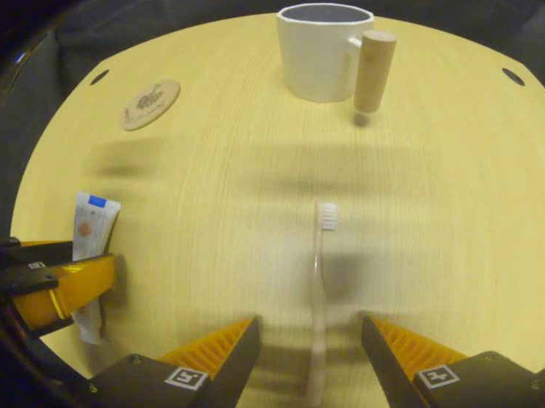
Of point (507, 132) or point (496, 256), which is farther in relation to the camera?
point (507, 132)

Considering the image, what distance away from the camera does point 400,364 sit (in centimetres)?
7.0

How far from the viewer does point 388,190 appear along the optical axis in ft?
0.547

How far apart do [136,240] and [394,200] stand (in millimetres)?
228

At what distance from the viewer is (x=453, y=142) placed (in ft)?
0.555

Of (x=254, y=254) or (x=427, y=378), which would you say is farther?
(x=254, y=254)

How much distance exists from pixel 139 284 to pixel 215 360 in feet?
0.425

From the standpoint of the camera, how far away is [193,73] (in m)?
0.263

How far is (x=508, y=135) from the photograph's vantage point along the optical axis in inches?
6.23

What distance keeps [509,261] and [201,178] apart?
11.52 inches

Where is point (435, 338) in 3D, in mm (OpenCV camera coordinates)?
(119, 119, 119)

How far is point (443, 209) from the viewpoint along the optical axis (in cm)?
15.2

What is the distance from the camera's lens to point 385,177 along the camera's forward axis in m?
0.171

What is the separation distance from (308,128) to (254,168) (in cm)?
6.3

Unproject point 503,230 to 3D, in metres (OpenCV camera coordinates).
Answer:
(0.203, 0.024, 0.133)

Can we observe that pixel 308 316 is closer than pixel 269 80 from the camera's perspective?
Yes

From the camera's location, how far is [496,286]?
11.9cm

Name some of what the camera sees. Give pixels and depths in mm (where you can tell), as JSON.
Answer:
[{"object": "white cup", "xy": [321, 51], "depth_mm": 150}, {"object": "toothpaste tube", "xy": [90, 238]}, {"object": "wooden handle", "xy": [372, 69], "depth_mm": 126}, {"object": "pale toothbrush", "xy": [317, 297], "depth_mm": 151}]
